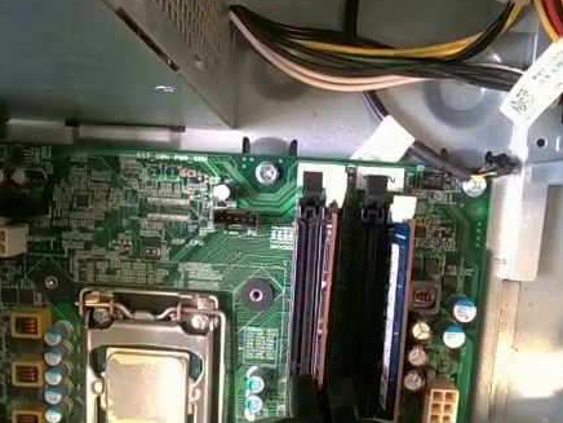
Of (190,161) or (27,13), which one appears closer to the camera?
(27,13)

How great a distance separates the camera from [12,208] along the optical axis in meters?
0.181

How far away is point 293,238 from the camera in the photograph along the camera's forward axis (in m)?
0.180

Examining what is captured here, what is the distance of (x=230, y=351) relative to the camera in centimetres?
18.2

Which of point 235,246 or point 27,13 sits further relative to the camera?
point 235,246

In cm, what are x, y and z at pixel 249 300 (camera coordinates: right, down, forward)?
(-1.1, 3.2, 18.0)

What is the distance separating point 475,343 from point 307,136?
0.329ft

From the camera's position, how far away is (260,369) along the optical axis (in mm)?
182

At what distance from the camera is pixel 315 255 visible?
16.3 centimetres

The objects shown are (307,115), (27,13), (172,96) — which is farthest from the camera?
(307,115)

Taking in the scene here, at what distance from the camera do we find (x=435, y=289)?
0.572 ft

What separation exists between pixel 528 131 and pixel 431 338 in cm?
8.1

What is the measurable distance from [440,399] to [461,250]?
52 mm

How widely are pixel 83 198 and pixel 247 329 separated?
74mm

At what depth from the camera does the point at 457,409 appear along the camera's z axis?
18.1 centimetres

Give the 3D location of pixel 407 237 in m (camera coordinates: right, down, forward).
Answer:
(0.038, 0.008, 0.154)

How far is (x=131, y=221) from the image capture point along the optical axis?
0.594 ft

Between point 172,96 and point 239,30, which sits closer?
point 172,96

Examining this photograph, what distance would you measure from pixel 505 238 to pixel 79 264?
0.154m

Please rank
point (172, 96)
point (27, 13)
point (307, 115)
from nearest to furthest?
1. point (27, 13)
2. point (172, 96)
3. point (307, 115)

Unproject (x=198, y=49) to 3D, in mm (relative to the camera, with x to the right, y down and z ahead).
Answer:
(-19, -36, 117)

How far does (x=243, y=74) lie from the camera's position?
186 millimetres

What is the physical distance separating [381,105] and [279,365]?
99mm
